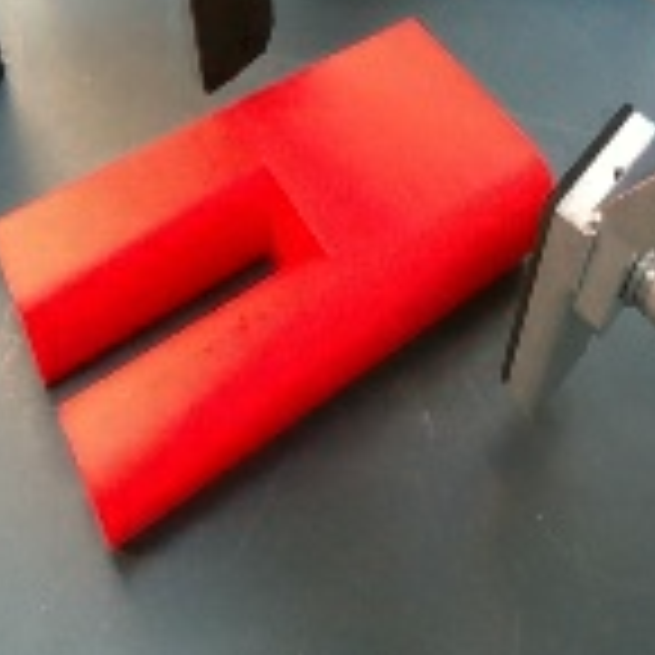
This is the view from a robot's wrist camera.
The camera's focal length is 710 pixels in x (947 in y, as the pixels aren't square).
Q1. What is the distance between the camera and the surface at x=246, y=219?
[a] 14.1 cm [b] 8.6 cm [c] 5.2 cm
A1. a

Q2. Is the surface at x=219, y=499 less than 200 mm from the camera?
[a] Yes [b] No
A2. a

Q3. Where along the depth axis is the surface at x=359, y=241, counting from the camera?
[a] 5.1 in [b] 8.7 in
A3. a

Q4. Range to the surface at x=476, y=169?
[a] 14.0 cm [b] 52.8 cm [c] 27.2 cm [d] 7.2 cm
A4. a

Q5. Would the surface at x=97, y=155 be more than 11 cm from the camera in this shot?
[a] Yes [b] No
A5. a

